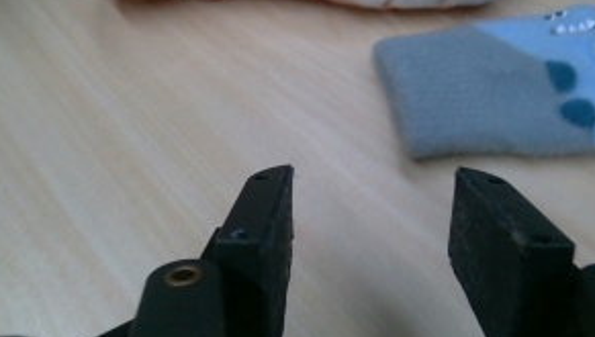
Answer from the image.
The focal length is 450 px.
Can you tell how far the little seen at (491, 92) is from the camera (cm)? 16.1 centimetres
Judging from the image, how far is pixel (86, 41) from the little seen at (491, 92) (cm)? 17.8 centimetres
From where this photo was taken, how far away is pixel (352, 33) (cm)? 19.7 centimetres
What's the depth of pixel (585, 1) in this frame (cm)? 19.5 centimetres
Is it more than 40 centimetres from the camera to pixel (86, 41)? no
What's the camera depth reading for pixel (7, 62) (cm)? 20.9 centimetres
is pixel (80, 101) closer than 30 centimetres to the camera yes
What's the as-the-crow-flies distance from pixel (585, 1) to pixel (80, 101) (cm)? 22.9 centimetres
